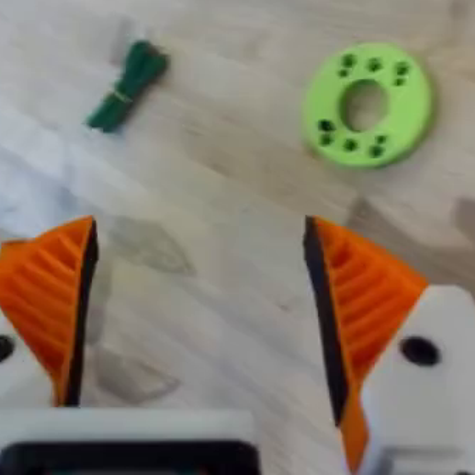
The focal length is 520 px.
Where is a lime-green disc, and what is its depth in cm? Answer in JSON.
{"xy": [378, 64], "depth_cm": 36.9}
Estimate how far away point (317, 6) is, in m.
0.40
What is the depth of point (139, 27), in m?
0.50
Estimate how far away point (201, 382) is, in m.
0.47
